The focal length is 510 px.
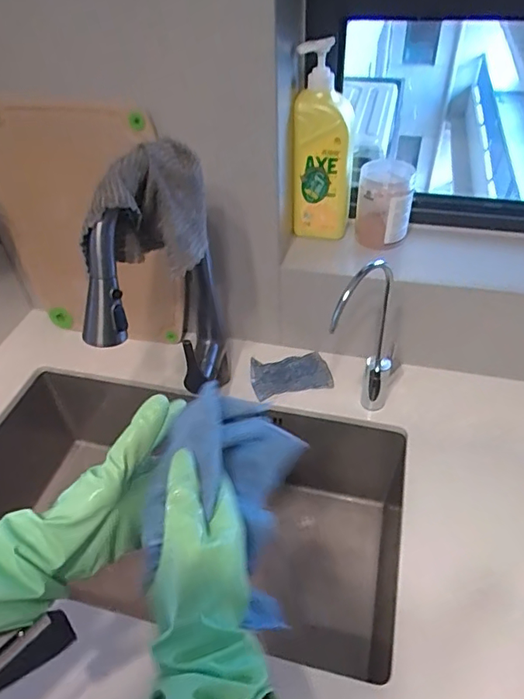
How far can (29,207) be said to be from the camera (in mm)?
1012

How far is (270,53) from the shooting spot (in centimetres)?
58.9

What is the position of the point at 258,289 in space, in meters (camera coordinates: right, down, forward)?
(-0.005, -0.102, 0.871)

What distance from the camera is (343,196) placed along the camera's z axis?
0.83 meters

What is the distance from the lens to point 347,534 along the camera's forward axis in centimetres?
91.1

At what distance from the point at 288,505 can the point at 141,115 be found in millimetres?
702

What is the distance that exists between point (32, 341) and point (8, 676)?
2.319ft

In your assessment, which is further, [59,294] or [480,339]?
[59,294]

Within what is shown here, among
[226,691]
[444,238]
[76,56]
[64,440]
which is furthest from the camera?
[64,440]

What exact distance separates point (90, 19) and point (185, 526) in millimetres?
455

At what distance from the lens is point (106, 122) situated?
770 mm

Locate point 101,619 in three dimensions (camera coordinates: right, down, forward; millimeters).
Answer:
(-184, 309, 577)

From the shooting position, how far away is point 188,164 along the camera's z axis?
1.913 ft

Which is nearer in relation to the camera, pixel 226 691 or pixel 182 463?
pixel 226 691

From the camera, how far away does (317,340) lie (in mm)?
915

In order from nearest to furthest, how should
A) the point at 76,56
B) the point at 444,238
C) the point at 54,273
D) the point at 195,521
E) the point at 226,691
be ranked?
1. the point at 226,691
2. the point at 195,521
3. the point at 76,56
4. the point at 444,238
5. the point at 54,273

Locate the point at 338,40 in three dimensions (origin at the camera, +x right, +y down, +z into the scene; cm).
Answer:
(11.0, -44.6, 74.2)

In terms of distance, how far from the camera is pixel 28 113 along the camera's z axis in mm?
772

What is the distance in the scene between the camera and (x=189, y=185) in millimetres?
583

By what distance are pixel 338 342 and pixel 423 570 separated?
0.40m

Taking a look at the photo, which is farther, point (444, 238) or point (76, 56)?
point (444, 238)

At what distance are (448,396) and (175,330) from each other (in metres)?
0.48

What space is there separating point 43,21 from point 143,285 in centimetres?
40.7
